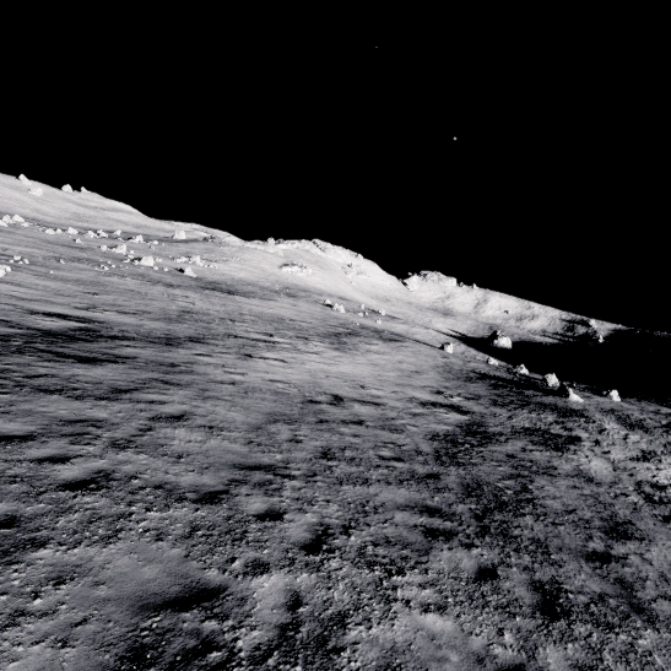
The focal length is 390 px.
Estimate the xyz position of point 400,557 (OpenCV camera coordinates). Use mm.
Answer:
(1153, 3960, 7135)

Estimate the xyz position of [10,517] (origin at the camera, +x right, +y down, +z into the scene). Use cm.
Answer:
(-459, 256, 554)

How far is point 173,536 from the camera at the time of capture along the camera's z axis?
6.06m

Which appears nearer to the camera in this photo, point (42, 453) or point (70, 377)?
point (42, 453)

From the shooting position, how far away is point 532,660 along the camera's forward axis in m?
5.60

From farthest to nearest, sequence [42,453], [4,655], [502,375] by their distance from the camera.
[502,375] → [42,453] → [4,655]

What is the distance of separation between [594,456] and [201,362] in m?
18.8

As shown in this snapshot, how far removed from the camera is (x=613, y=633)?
6.63 m

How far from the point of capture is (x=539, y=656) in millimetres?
5695

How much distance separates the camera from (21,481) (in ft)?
20.9

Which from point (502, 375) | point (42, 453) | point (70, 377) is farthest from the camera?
point (502, 375)

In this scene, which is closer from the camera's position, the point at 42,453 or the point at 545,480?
the point at 42,453

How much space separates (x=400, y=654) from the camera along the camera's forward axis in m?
5.07

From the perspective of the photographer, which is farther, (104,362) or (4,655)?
(104,362)

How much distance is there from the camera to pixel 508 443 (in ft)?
56.9

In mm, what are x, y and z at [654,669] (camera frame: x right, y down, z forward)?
(4738, 4959, 6047)

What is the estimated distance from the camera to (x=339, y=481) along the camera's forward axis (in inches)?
375

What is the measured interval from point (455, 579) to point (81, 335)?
1632 cm

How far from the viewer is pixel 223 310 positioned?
33.0 meters

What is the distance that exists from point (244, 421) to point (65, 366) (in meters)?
5.97

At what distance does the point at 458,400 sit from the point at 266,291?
46.1 meters

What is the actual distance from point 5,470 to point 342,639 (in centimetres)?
600

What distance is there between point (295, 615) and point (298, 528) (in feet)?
6.43
